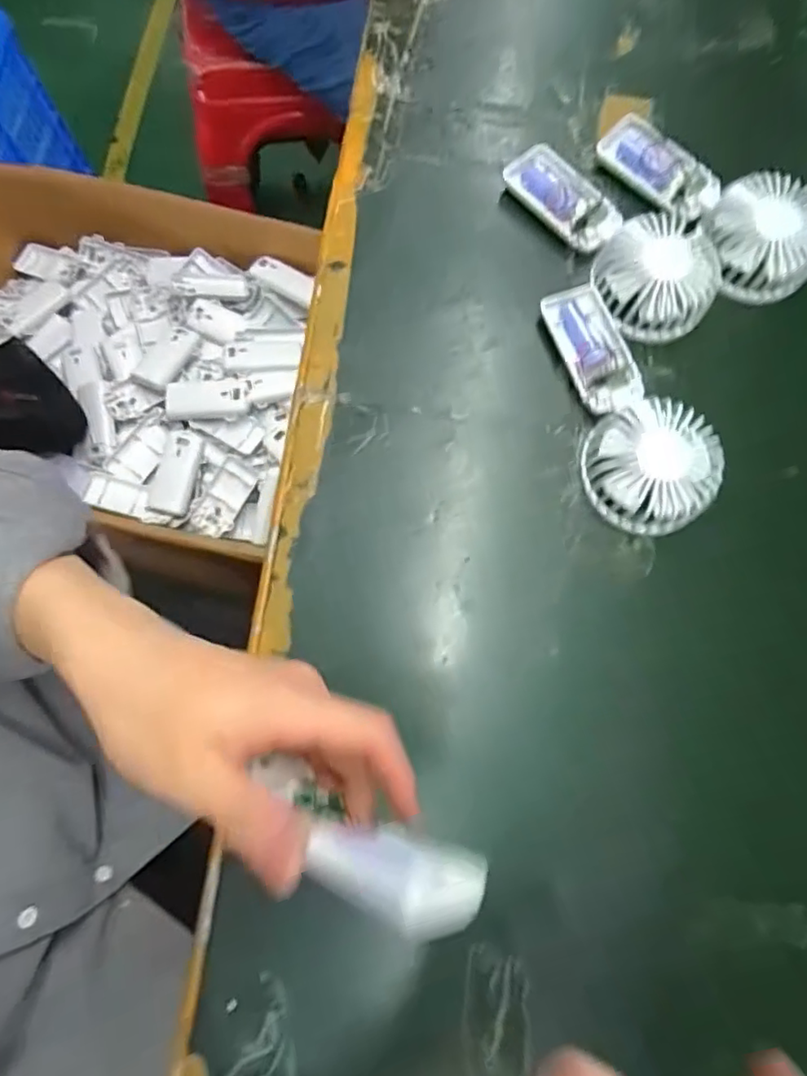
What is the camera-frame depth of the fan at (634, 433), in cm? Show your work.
Edge pixels: (540, 301), (710, 504)
Actual size across the view ≈ 18.6 cm
Size in the image = sqrt((710 - 540)^2 + (504 - 301)^2) = 265 px
Focal length ≈ 580 px
Depth = focal length * actual size / size in the image = 580 * 18.6 / 265 = 40.7 cm
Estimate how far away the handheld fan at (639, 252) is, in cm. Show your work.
Edge pixels: (542, 143), (692, 331)
Actual size across the view ≈ 18.5 cm
Size in the image = sqrt((692 - 542)^2 + (331 - 143)^2) = 241 px
Depth = focal length * actual size / size in the image = 580 * 18.5 / 241 = 44.5 cm
